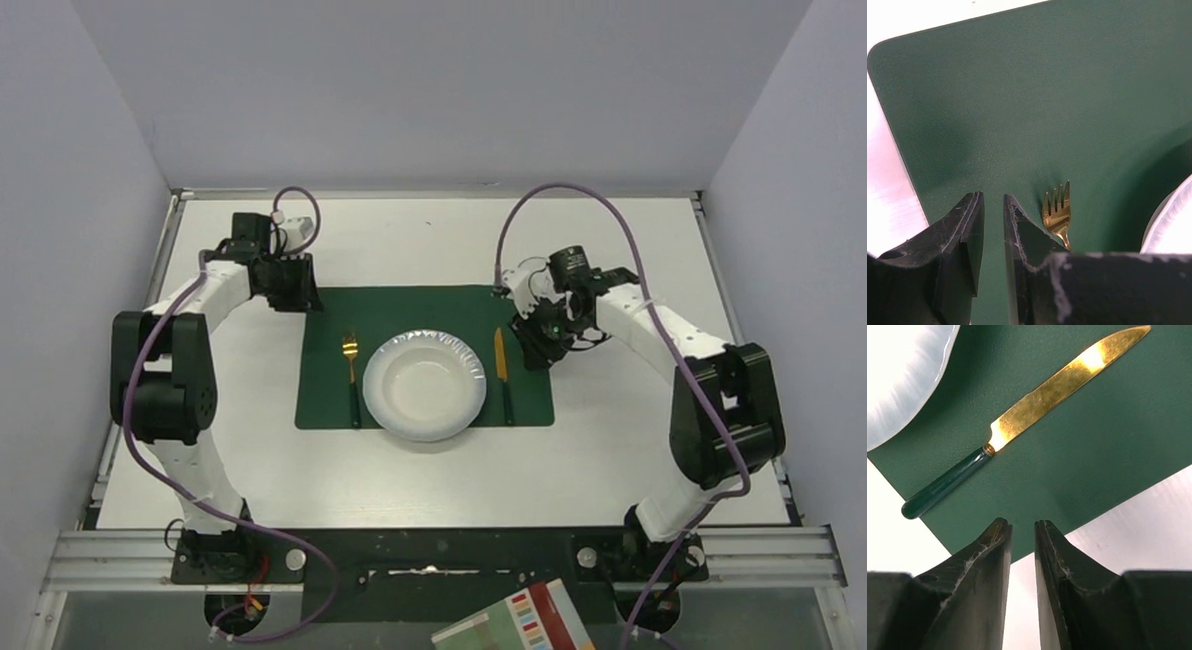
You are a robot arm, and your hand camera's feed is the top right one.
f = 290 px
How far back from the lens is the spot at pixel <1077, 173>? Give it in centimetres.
22.8
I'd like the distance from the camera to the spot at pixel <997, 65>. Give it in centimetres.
18.0
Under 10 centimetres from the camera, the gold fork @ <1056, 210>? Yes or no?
no
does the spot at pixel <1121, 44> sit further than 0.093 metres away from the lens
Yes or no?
yes
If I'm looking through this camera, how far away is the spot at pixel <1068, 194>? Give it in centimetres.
22.9
